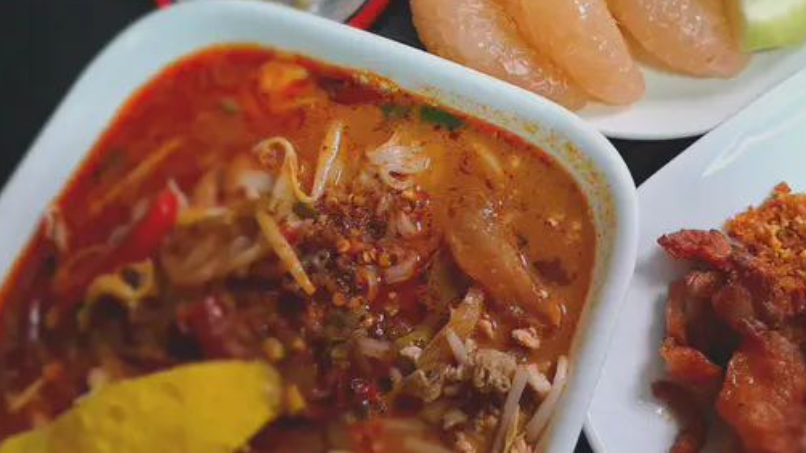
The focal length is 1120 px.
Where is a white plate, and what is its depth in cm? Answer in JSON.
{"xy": [681, 92], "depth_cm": 39.3}
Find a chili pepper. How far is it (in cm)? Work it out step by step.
Pixel: (126, 248)
Edge pixels: (60, 301), (179, 203)
Span in the image = √((179 − 60)² + (301 − 203)²) = 154 px
Physical span ≈ 4.0 cm
Depth = focal length × physical span / span in the image = 1120 × 4.0 / 154 = 29.1 cm
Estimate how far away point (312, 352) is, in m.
0.296
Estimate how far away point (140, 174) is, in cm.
30.4
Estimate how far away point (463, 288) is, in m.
0.308
